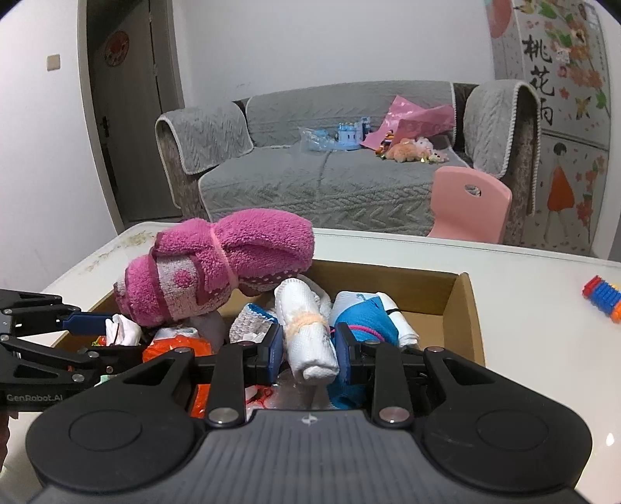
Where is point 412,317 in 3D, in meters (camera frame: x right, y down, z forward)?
(0.091, 0.045, 0.239)

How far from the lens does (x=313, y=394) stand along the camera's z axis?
14.5 cm

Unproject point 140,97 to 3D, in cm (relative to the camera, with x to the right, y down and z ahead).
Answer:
(-124.1, -124.2, 160.0)

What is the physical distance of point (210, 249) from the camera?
18.4 centimetres

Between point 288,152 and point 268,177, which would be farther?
point 288,152

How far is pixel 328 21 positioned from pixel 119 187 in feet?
6.76

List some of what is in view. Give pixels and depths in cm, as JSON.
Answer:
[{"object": "white knit roll", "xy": [307, 329], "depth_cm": 14.7}, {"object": "pink chair", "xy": [470, 205], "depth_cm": 66.3}]

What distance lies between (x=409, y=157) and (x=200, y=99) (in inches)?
58.87

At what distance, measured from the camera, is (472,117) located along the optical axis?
0.90 m

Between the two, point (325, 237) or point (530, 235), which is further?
point (530, 235)

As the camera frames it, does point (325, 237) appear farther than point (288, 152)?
No

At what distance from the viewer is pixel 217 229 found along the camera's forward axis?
0.19m

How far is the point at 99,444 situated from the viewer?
0.118 feet

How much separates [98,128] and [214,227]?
2.57 m

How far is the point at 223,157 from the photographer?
1355 millimetres

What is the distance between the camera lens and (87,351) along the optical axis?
126mm

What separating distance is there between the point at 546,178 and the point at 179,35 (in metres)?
2.33

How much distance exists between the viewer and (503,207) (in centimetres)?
54.8
